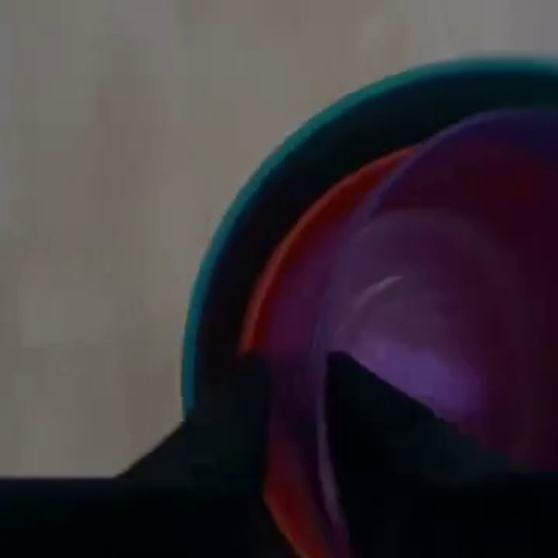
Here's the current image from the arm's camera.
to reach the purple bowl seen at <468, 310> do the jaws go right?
Yes
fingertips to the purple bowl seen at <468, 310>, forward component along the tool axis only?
4.8 cm
